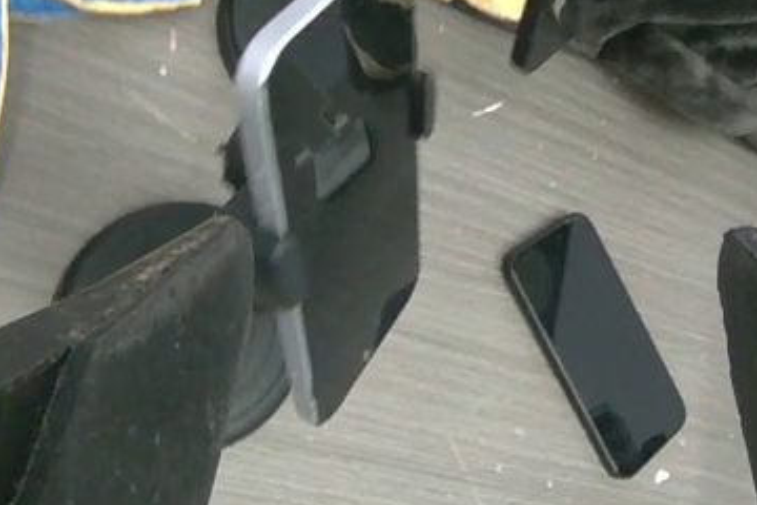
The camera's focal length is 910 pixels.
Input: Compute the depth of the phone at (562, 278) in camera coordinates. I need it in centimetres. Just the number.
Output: 53.5
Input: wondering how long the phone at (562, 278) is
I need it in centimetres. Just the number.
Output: 14.6
